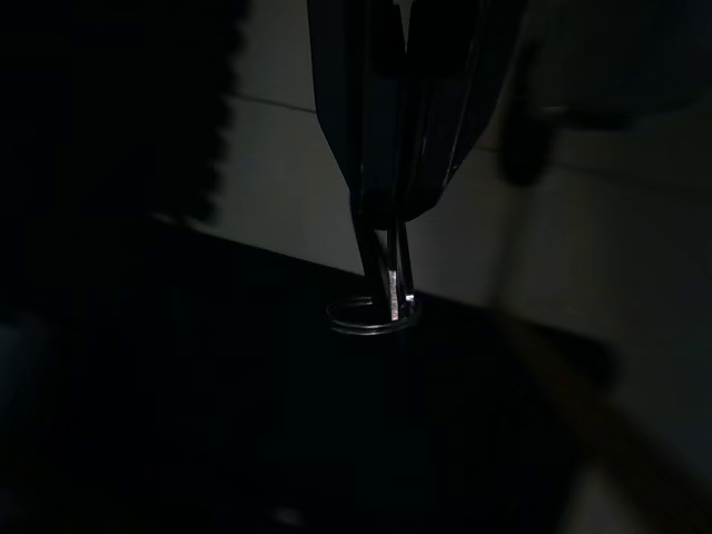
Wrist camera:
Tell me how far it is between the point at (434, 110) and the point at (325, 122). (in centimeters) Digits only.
2.7
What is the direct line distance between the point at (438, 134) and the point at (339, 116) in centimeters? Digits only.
1.9
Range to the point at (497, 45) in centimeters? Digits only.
7.0
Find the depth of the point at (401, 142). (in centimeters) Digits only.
7.5
